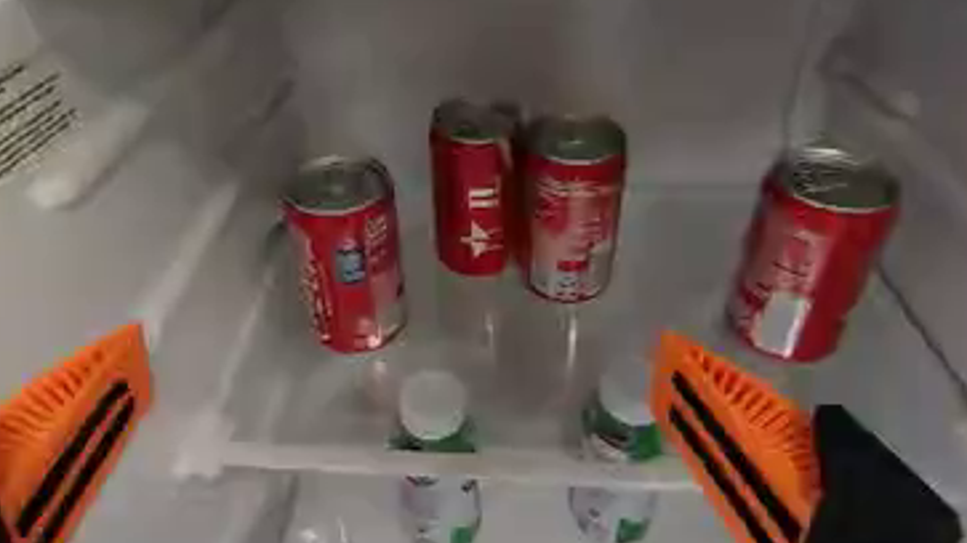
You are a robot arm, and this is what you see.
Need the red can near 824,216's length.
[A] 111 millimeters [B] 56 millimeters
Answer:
A
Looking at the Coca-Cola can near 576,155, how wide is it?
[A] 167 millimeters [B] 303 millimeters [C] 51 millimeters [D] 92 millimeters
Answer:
C
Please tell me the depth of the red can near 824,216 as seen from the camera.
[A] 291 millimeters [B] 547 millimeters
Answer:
A
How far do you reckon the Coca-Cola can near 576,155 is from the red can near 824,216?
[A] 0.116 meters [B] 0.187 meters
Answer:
A
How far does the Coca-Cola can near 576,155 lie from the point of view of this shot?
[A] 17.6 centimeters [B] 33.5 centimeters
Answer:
B
